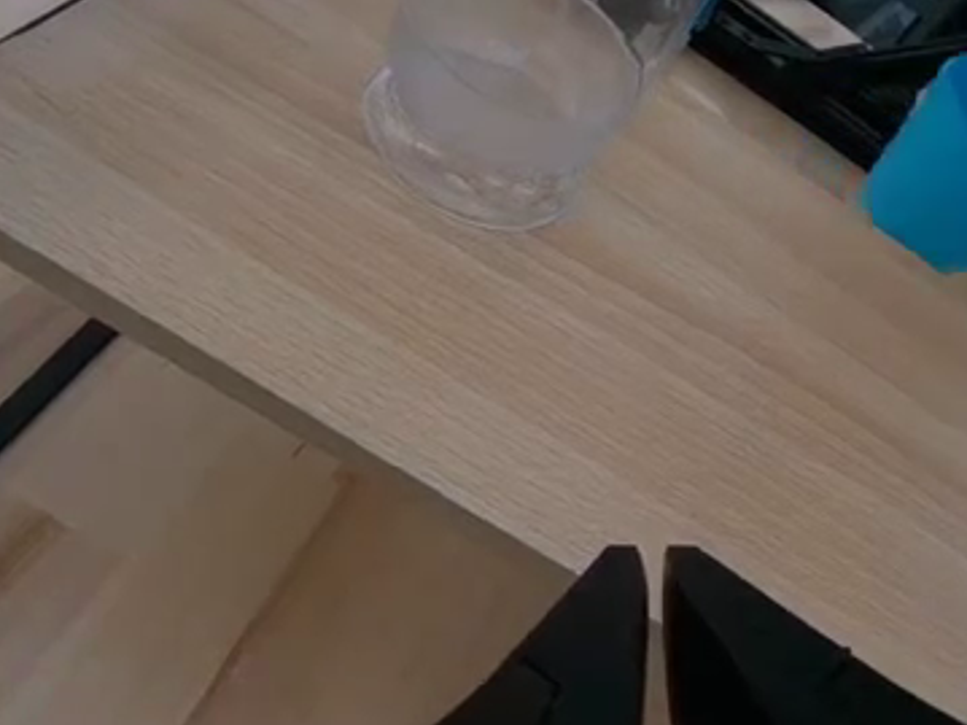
Operator: What would it take, sideways and vertically, for the arm to point at the cup seen at (537, 30)? I need it in millimeters. No need to be exact.
Robot: 20 millimeters left, 77 millimeters up
Operator: Going 60 millimeters along the direction the fingers point: short of the cup seen at (537, 30) still?
Robot: Yes
